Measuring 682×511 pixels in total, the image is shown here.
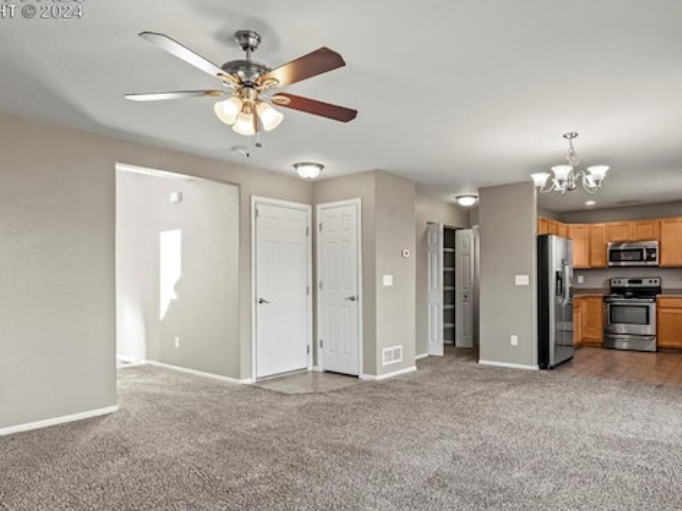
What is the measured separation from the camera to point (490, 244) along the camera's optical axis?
6361 millimetres

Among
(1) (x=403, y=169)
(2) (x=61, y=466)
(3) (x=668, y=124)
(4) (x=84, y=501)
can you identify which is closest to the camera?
(4) (x=84, y=501)

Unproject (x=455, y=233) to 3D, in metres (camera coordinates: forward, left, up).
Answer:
(8.09, -1.97, 0.38)

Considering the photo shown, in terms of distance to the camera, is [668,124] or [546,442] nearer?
[546,442]

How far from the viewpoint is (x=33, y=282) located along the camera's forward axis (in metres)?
3.91

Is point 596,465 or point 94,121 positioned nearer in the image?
point 596,465

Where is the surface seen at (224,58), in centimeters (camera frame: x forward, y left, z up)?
(287, 66, 114)

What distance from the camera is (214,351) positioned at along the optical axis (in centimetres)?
563

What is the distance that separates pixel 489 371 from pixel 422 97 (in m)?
3.73

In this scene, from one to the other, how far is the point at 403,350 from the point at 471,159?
2435 mm

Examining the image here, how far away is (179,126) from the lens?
4.09 m

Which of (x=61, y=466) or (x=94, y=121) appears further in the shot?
(x=94, y=121)

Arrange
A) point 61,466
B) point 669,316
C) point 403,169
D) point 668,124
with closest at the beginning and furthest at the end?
point 61,466 → point 668,124 → point 403,169 → point 669,316

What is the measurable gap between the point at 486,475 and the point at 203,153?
12.9 feet

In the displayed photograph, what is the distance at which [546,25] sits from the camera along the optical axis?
241 centimetres

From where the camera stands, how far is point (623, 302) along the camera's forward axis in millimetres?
7532

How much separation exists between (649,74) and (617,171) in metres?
2.93

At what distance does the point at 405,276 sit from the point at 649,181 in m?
3.42

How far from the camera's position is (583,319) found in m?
8.00

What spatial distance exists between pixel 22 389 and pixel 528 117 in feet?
14.7

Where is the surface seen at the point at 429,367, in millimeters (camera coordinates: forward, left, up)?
(6142, -1167, -1465)

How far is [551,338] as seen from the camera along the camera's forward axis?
5.82m

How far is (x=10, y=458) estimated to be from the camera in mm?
3197
